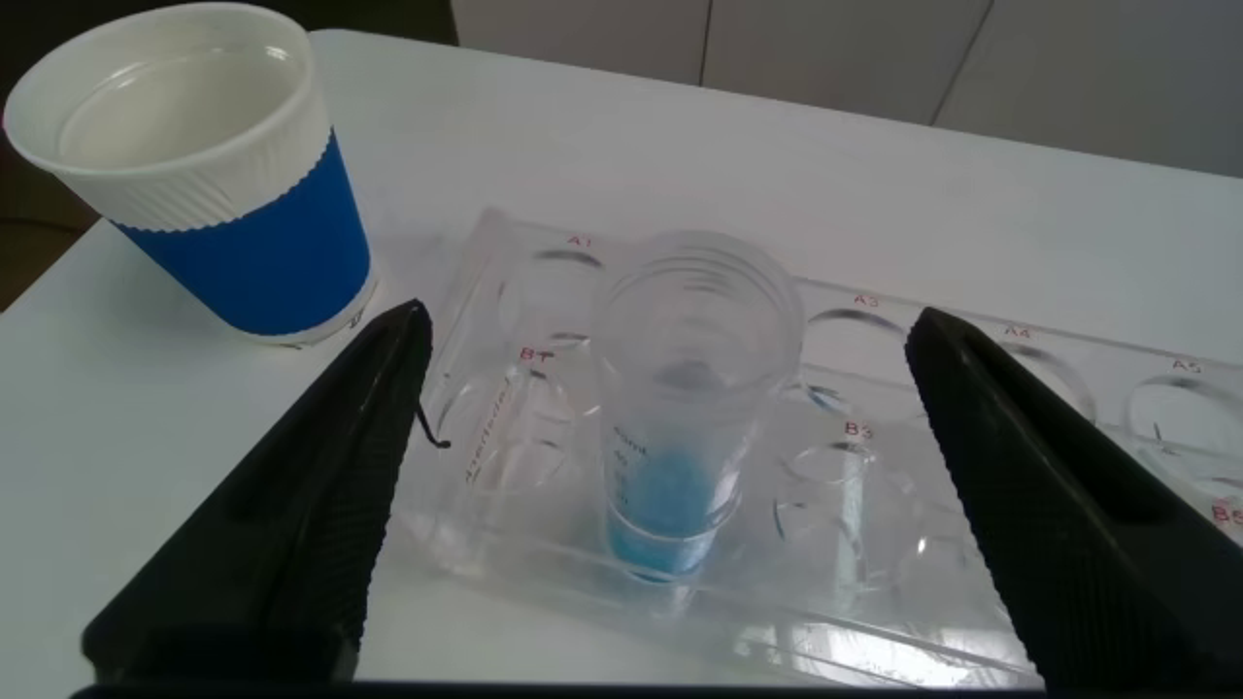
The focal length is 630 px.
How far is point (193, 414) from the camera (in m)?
0.21
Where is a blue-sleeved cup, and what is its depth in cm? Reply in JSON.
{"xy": [214, 166], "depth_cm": 15.4}
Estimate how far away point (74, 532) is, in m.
0.19
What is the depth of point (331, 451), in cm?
8.1
